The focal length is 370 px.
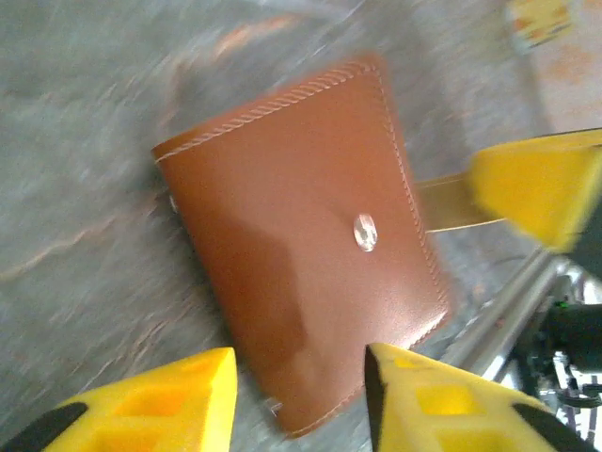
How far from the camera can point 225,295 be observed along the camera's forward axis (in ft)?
0.37

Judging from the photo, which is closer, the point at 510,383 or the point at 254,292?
the point at 254,292

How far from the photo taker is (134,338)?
0.10 meters

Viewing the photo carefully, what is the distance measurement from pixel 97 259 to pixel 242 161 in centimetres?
4.8

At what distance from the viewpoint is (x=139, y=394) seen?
72mm

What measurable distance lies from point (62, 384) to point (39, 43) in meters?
0.09

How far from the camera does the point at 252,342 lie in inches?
4.59

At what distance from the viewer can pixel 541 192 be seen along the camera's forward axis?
0.12m

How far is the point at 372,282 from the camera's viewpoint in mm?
130

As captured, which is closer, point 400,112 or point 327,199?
point 327,199

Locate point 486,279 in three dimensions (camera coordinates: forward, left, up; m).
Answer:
(0.275, -0.143, -0.039)

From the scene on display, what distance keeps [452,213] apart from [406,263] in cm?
2.9

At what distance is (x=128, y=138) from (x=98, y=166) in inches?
0.51

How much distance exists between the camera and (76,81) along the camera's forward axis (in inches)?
4.09

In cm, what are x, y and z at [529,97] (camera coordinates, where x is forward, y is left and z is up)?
(47.7, -30.3, 16.8)

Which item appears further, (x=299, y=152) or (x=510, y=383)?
(x=510, y=383)

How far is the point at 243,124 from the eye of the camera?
10.9 centimetres

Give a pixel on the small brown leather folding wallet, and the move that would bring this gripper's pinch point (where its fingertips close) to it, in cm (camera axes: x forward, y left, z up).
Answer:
(301, 235), offset (2.4, 0.0, 3.2)
